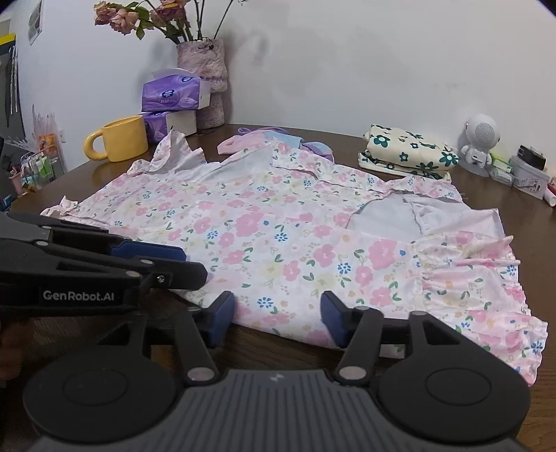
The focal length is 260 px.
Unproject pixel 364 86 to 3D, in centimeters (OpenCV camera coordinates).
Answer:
(20.1, -34.4, 50.6)

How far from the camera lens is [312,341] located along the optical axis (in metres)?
0.144

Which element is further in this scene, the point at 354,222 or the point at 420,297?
the point at 354,222

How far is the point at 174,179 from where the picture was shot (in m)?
0.335

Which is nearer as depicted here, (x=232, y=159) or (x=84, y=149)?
(x=232, y=159)

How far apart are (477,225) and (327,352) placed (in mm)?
207

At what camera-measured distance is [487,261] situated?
15.4cm

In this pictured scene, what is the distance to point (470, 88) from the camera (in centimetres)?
39.4

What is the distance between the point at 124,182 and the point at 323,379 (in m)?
0.388

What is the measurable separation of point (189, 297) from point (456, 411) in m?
0.170

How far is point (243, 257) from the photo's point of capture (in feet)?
0.672

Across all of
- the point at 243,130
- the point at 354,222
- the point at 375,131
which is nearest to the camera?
the point at 354,222

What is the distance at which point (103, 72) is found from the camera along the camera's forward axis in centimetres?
75.6

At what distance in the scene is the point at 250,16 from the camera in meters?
0.494

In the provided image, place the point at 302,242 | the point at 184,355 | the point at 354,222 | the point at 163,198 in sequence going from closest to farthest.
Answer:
1. the point at 184,355
2. the point at 302,242
3. the point at 354,222
4. the point at 163,198

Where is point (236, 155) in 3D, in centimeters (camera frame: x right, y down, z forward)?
(-5.6, -10.9, 34.0)

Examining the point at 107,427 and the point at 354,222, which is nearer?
the point at 107,427

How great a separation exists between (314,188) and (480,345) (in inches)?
9.87

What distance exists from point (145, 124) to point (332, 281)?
0.528 meters

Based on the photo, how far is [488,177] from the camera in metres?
0.421

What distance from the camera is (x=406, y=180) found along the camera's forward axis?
1.003 ft

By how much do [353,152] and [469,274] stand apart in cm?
35.3

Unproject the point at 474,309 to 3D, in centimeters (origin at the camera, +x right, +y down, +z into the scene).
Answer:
(13.7, 5.2, 13.8)
